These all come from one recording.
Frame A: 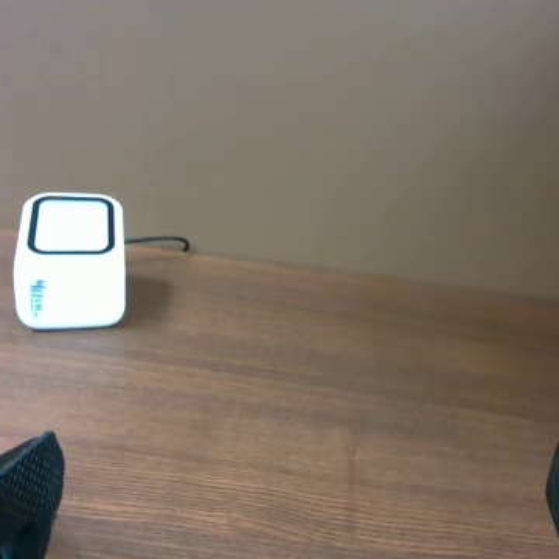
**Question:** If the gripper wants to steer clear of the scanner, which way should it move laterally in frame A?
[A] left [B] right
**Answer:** B

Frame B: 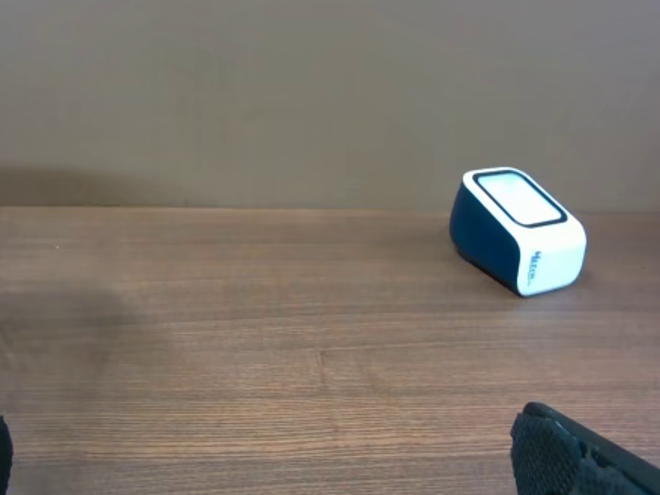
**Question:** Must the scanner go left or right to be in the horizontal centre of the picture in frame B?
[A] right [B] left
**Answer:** B

